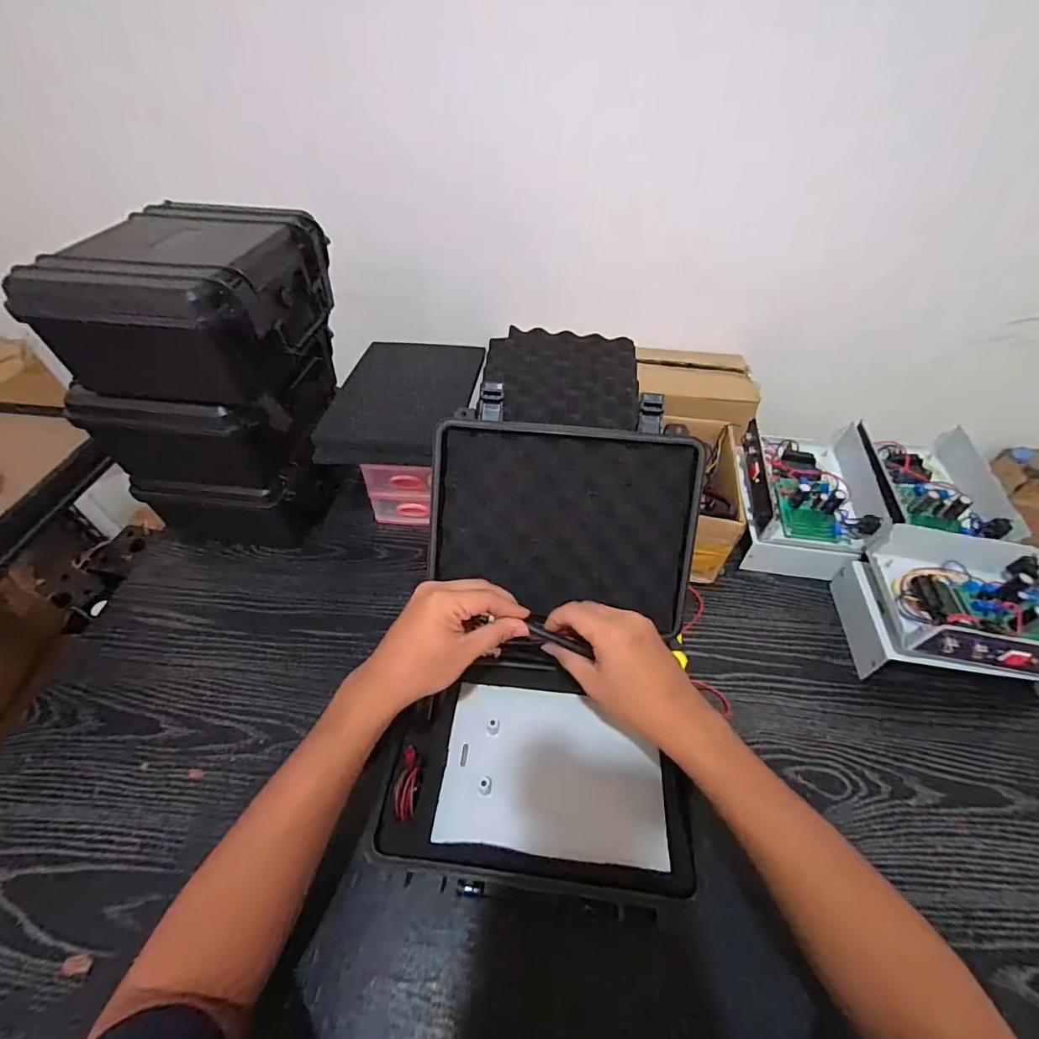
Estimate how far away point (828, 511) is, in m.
0.649
